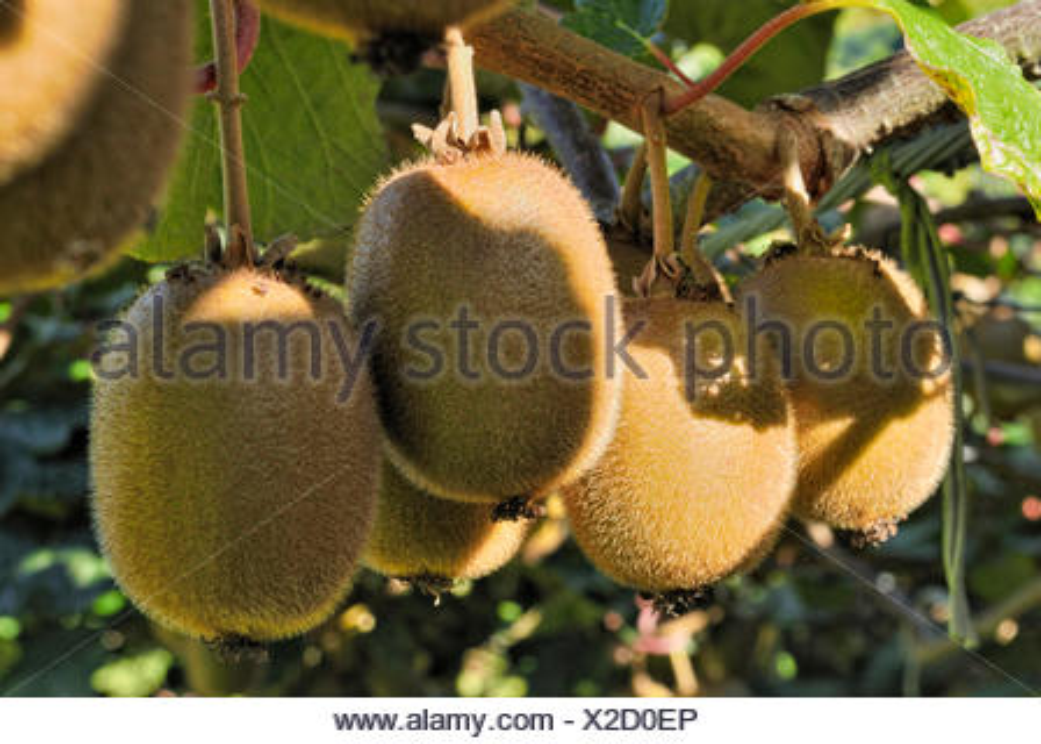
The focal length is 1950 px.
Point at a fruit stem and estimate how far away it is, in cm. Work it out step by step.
Position in the image: (658, 196)
Edges: (649, 294), (656, 94)
Apparent span = √((656 − 649)² + (294 − 94)²) = 200 px
Real span ≈ 3.9 cm
Distance = focal length × real span ÷ apparent span = 1950 × 3.9 ÷ 200 = 38.0 cm
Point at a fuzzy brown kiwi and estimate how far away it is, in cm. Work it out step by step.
Position in the image: (231, 459)
Edges: (217, 268), (240, 640)
Apparent span = √((240 − 217)² + (640 − 268)²) = 373 px
Real span ≈ 6.2 cm
Distance = focal length × real span ÷ apparent span = 1950 × 6.2 ÷ 373 = 32.4 cm
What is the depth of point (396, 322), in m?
0.334
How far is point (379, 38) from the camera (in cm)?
24.5
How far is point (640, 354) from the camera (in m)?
0.363
